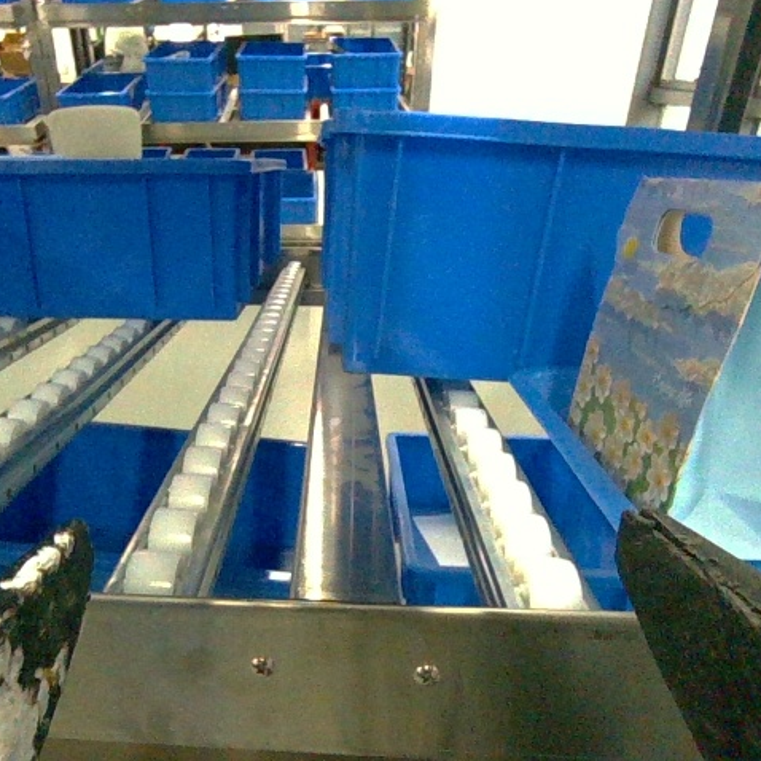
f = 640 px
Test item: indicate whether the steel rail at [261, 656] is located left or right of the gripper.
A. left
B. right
A
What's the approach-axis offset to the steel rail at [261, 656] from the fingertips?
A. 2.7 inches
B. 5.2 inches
A
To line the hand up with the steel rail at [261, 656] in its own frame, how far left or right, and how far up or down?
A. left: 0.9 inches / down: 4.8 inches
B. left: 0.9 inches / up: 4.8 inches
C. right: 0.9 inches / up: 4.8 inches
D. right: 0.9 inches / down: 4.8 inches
A
